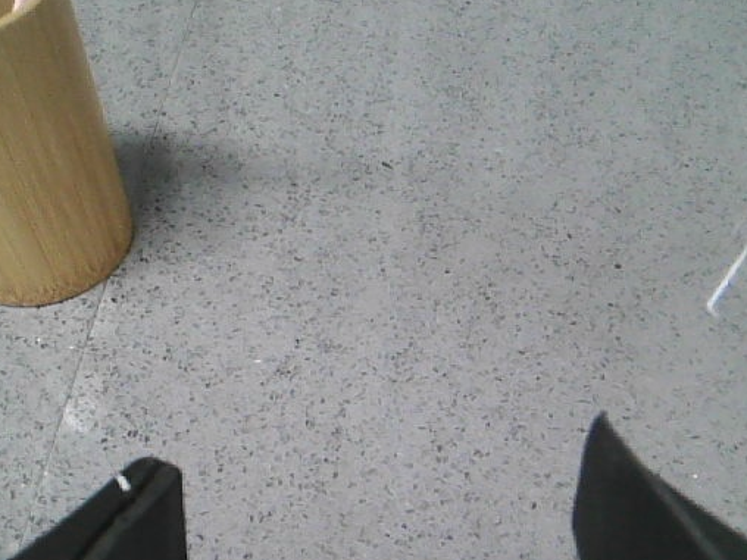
Point to the bamboo cylinder. -> (5, 147)
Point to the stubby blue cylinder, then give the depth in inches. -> I don't see any stubby blue cylinder in this image.
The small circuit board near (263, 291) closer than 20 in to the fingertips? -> I can't find the small circuit board in this picture.
